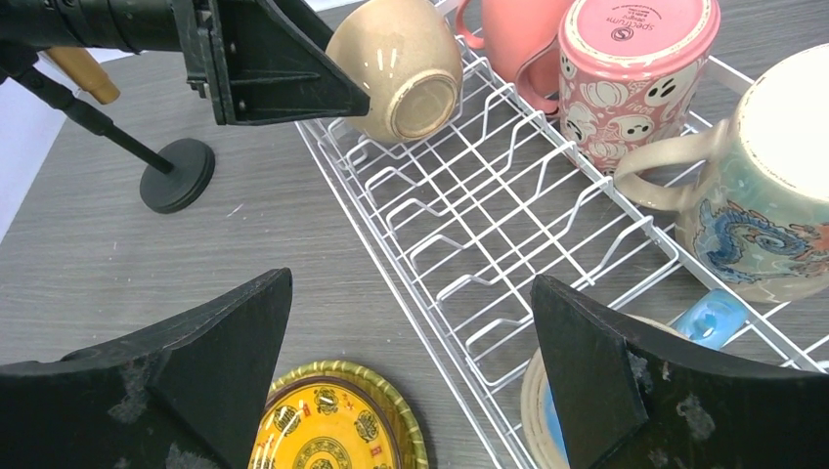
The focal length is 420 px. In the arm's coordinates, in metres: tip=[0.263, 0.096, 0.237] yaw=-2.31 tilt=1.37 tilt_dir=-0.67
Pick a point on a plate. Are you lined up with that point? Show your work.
Plate: at (355, 378)
Spot straight below the gripper: (502, 377)
Error right in the image ≈ -0.120 m
Error up in the image ≈ 0.002 m
Image right, in the arm's axes = (cos(yaw), sin(yaw)) = (cos(-2.31), sin(-2.31)) = (-0.674, -0.739)
Image up, in the arm's axes = (-sin(yaw), cos(yaw)) = (0.739, -0.674)
Move = error right · image right + error up · image up = -0.120 · (-0.674, -0.739) + 0.002 · (0.739, -0.674) = (0.082, 0.087) m
New position = tip + move = (0.263, 0.096) + (0.082, 0.087) = (0.345, 0.183) m
Distance to move = √(0.082² + 0.087²) = 0.120 m
Lined up (within 0.02 m)? 0.120 ≥ 0.02, so no
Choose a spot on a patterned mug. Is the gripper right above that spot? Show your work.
Patterned mug: at (634, 44)
Spot straight below the gripper: (502, 377)
Error right in the image ≈ 0.113 m
Error up in the image ≈ 0.152 m
Image right, in the arm's axes = (cos(yaw), sin(yaw)) = (cos(-2.31), sin(-2.31)) = (-0.674, -0.739)
Image up, in the arm's axes = (-sin(yaw), cos(yaw)) = (0.739, -0.674)
Move = error right · image right + error up · image up = 0.113 · (-0.674, -0.739) + 0.152 · (0.739, -0.674) = (0.036, -0.186) m
New position = tip + move = (0.263, 0.096) + (0.036, -0.186) = (0.299, -0.090) m
Distance to move = √(0.036² + (-0.186)²) = 0.189 m
Lined up (within 0.02 m)? 0.189 ≥ 0.02, so no
